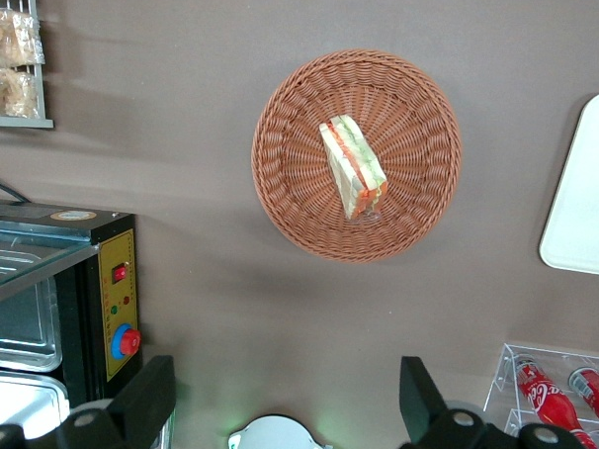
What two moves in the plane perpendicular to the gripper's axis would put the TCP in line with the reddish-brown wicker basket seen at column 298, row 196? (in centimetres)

Left: 1.8 cm, up: 4.7 cm.

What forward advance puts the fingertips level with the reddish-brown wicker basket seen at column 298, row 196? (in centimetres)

44.4 cm.

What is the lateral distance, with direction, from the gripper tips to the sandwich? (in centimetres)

Right: 5.5 cm.

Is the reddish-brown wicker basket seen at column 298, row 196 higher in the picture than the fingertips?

Yes.

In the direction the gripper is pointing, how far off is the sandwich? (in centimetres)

34.1 cm.

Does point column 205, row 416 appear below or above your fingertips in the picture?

Below.

